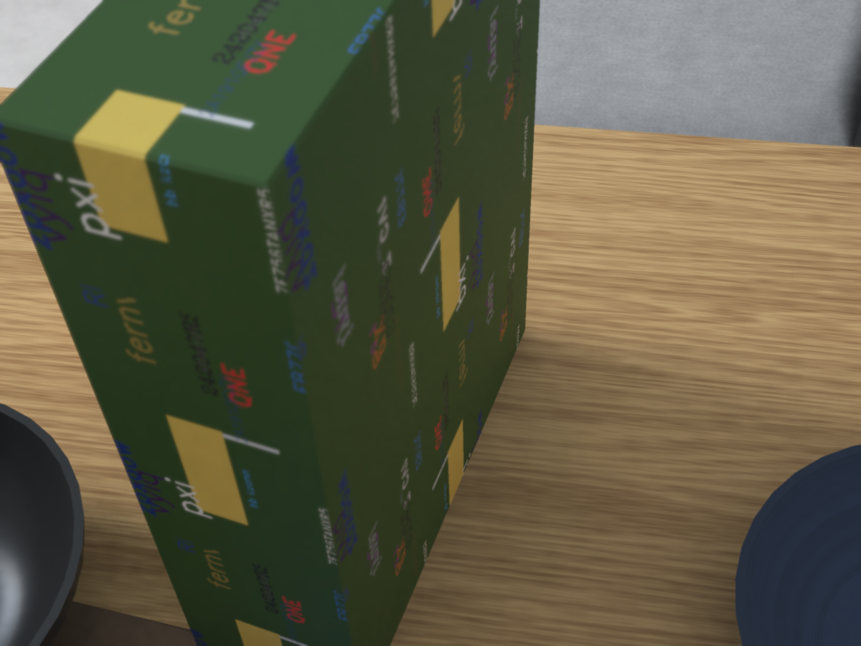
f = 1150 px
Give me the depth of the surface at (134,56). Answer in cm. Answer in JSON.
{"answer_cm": 22.6}
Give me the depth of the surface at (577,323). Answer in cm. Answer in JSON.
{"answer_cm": 47.0}
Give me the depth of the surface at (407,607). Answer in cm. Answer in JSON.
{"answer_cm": 38.8}
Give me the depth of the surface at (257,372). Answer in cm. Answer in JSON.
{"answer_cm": 24.4}
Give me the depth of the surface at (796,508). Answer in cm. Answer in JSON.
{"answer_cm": 38.2}
